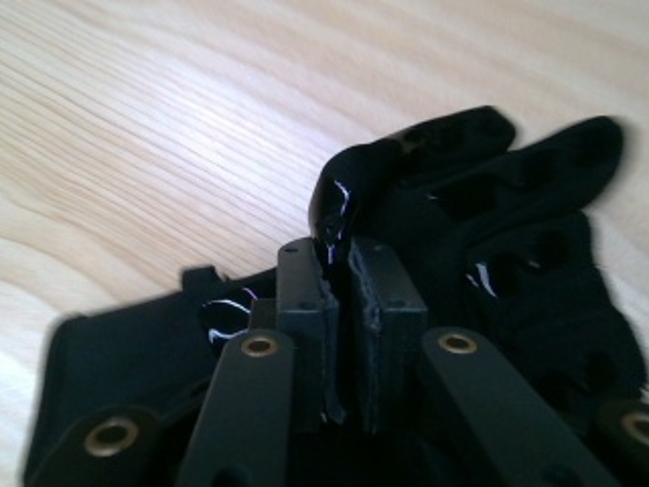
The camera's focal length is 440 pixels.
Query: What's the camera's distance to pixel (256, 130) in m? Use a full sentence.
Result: Pixel (256, 130) is at a depth of 0.159 m.
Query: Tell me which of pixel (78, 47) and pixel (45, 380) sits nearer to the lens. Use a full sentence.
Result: Checking pixel (78, 47) against pixel (45, 380), the one with less depth is pixel (45, 380).
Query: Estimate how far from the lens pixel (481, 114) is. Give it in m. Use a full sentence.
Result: Pixel (481, 114) appears at a camera distance of 0.151 m.
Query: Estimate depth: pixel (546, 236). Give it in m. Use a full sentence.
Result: The range from the camera to pixel (546, 236) is 0.125 m.
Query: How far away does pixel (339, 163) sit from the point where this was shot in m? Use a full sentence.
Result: The z-distance from the camera to pixel (339, 163) is 0.113 m.
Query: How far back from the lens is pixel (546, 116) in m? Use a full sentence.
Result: The estimated depth of pixel (546, 116) from the camera is 0.161 m.
